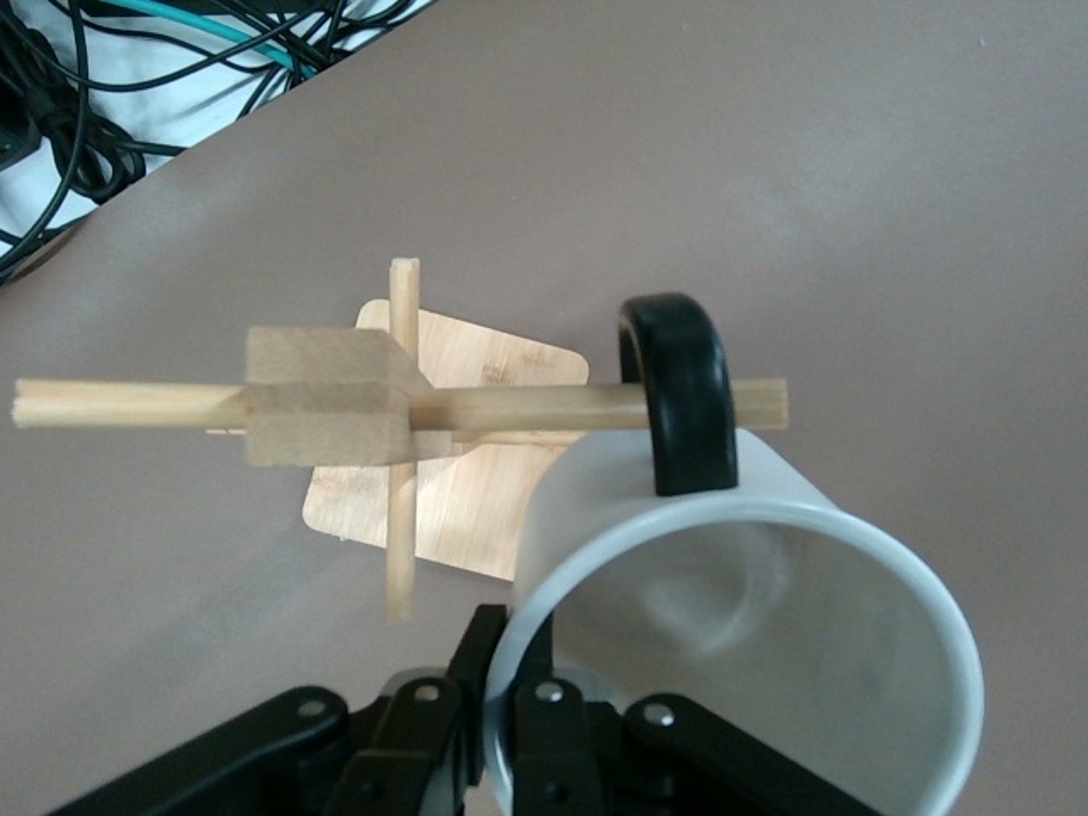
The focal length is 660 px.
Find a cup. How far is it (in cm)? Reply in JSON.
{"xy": [750, 599], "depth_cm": 20.3}
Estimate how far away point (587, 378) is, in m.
0.462
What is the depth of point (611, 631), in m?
0.208
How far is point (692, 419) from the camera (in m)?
0.119
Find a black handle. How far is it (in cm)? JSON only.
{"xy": [670, 347], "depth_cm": 12.0}
